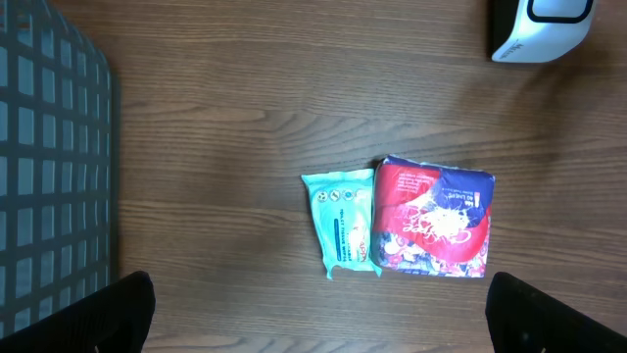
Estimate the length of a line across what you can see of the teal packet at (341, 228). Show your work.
True size ~ 11.5 cm
Edges: (337, 171), (345, 267)
Size in the image = sqrt((345 - 337)**2 + (267 - 171)**2) = 96 px
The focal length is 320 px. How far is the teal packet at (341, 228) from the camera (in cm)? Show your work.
Depth = focal length * true size / size in the image = 320 * 11.5 / 96 = 38.3 cm
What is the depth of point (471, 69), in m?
0.414
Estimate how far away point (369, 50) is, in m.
0.409
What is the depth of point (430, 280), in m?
0.407
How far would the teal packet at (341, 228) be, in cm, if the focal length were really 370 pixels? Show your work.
Depth = focal length * true size / size in the image = 370 * 11.5 / 96 = 44.3 cm
